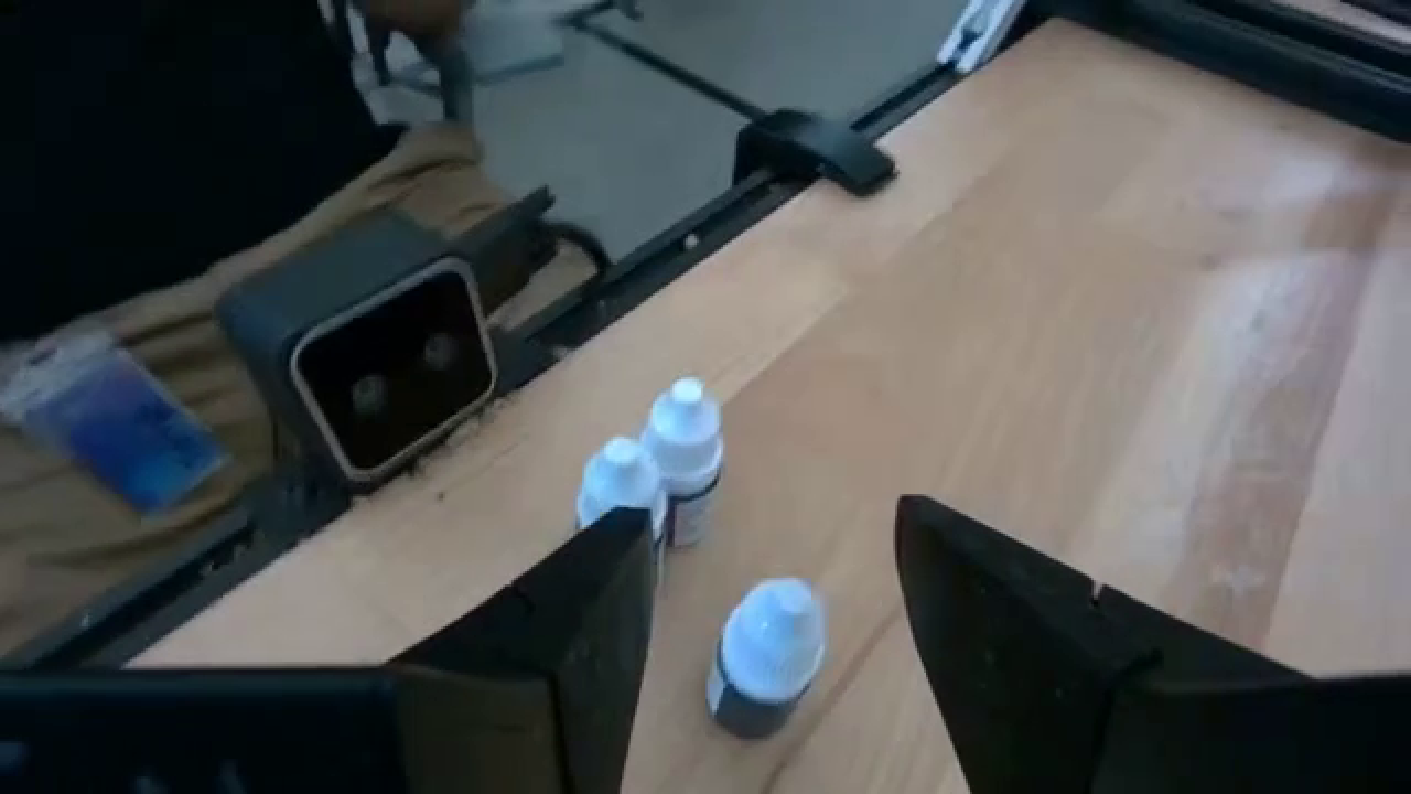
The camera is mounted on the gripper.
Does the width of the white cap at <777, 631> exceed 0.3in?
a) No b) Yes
b
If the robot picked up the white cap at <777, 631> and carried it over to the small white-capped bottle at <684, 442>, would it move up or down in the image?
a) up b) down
a
